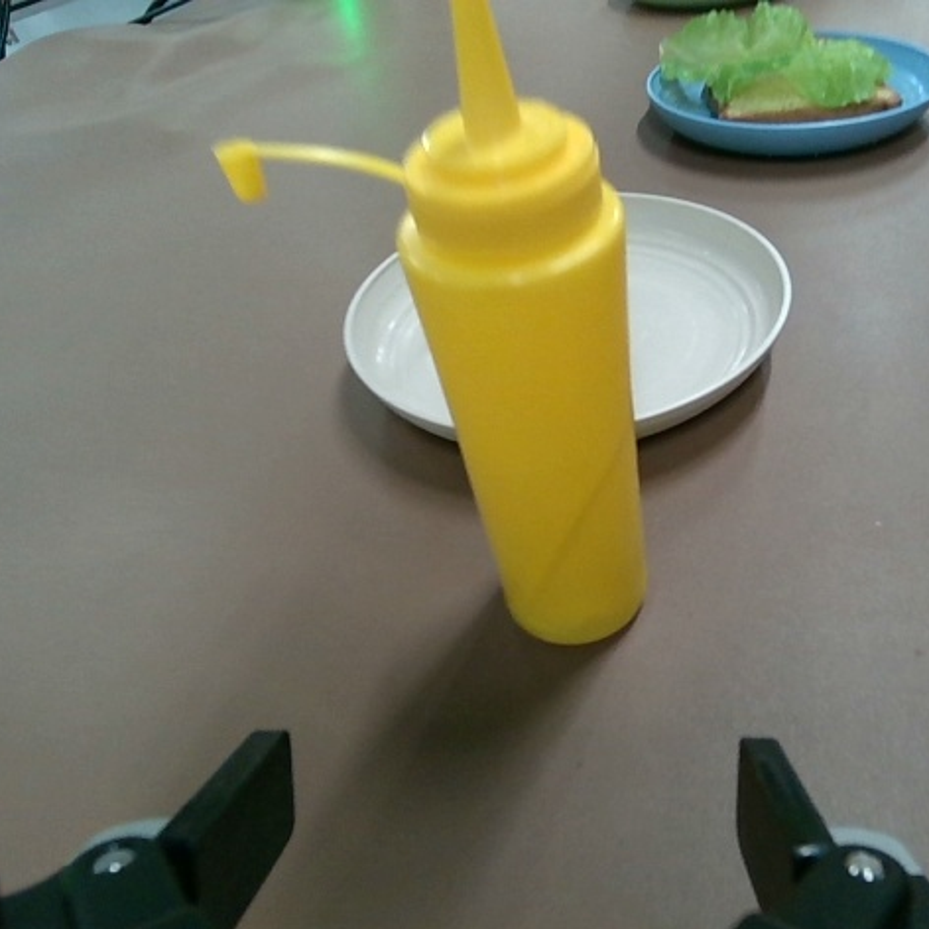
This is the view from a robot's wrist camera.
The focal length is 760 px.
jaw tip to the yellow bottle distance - 108 millimeters
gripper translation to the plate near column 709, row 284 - 78 millimeters right, 127 millimeters up, 214 millimeters forward
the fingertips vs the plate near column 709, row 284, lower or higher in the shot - lower
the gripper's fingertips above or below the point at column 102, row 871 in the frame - above
